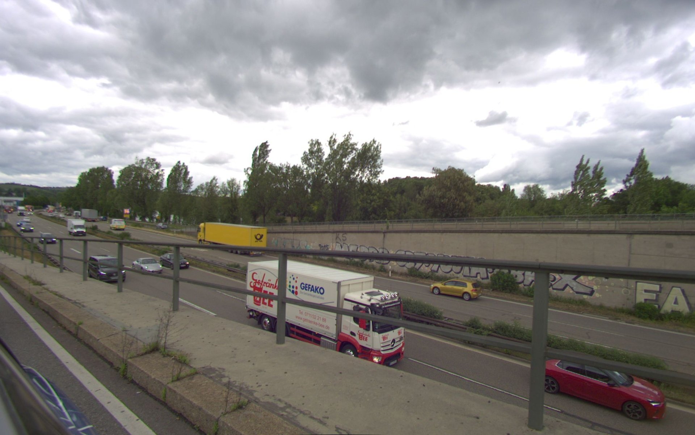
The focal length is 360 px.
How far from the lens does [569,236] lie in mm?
28880

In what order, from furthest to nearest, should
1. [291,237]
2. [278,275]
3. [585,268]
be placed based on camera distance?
1. [291,237]
2. [585,268]
3. [278,275]

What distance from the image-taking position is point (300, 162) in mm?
67813

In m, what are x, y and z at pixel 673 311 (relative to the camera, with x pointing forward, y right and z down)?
(24.72, 22.70, 6.29)

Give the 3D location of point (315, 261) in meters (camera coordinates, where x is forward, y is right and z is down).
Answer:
(47.65, -3.51, 5.75)

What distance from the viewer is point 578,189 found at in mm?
37711

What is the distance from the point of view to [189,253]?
52.4 metres

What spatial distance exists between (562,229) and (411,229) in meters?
16.8

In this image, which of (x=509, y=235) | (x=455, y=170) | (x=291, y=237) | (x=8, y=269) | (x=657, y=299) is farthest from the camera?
(x=291, y=237)

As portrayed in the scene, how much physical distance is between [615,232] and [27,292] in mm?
33133

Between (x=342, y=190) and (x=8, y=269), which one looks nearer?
(x=8, y=269)

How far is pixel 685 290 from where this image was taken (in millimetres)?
24424

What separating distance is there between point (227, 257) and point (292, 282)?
113 ft

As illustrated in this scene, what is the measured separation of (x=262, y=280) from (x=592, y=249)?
25.2 meters

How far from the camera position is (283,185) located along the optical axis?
6817cm

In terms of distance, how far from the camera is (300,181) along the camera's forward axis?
64997mm

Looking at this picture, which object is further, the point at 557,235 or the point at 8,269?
the point at 557,235

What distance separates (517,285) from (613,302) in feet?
21.8

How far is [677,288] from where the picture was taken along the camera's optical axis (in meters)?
24.6

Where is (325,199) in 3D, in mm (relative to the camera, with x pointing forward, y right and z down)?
(72785, -3255, -3211)

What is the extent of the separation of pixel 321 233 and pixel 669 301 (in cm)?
3427

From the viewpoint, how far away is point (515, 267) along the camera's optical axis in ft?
104
